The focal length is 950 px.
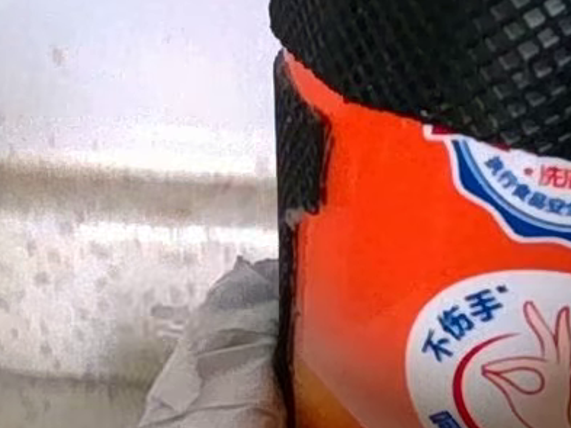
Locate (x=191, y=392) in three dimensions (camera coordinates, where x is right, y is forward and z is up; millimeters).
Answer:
(-11, 115, -22)

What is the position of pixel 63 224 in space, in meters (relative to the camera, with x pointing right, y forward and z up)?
(-0.039, 0.177, -0.002)

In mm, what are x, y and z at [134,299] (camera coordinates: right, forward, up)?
(-28, 184, -17)

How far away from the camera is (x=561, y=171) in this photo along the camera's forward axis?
0.258 feet

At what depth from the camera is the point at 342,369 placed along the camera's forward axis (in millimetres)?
101

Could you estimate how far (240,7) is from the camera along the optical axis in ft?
0.531

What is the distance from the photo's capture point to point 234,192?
176 mm

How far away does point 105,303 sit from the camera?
185mm

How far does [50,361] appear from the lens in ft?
0.648

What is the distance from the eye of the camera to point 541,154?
78mm

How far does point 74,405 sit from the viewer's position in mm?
193

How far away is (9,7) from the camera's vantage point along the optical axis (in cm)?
16.9
